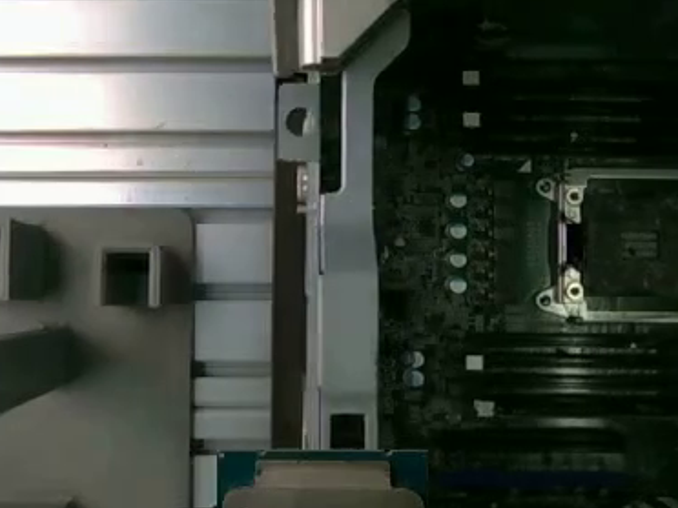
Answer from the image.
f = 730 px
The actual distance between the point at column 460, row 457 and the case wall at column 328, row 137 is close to 20 centimetres.
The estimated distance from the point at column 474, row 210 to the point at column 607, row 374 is 10 centimetres.
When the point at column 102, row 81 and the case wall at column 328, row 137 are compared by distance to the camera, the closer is the case wall at column 328, row 137.
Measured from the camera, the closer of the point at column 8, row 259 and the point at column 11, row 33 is the point at column 8, row 259.
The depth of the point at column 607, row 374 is 36 centimetres.
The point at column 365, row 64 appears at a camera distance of 22 centimetres.
